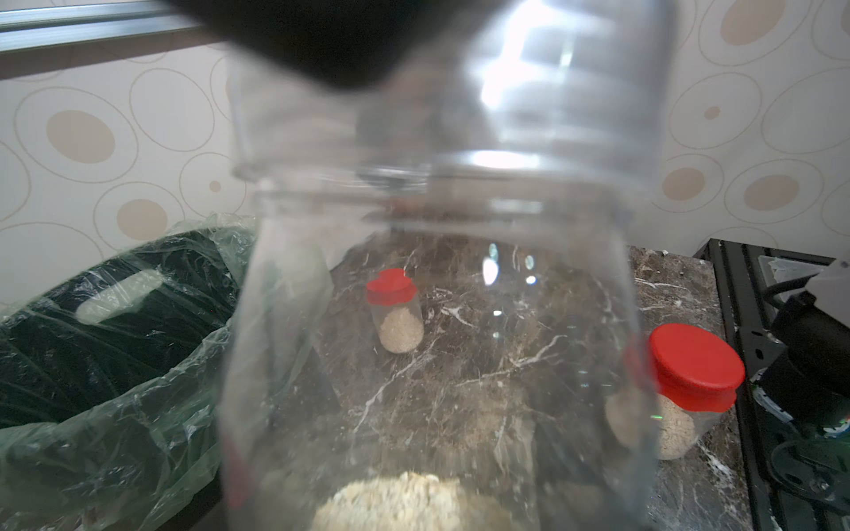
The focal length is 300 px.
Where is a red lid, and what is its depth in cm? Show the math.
Location: (697, 363)
Opposite edges: (677, 404), (707, 332)
Span in pixels = sqrt((707 - 677)**2 + (404 - 332)**2) = 78 px
Physical span ~ 7.0 cm
Distance from the camera = focal length * physical span / span in pixels = 300 * 7.0 / 78 = 26.9 cm
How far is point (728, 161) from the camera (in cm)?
49.3
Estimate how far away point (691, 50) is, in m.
0.448
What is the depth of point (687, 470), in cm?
30.3
